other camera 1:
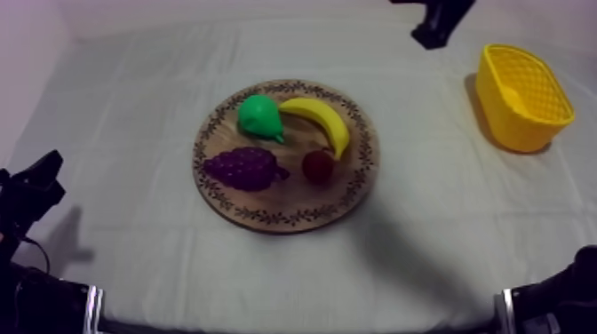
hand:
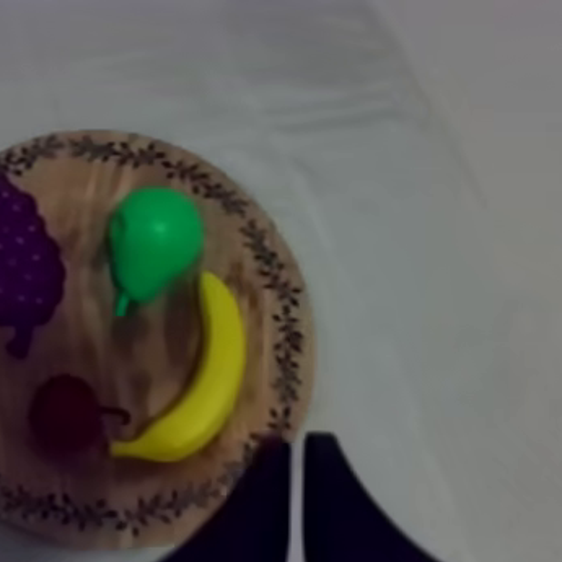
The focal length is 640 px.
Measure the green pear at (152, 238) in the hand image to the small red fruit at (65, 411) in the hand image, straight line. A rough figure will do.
5 inches.
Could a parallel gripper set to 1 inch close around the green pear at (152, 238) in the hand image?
No.
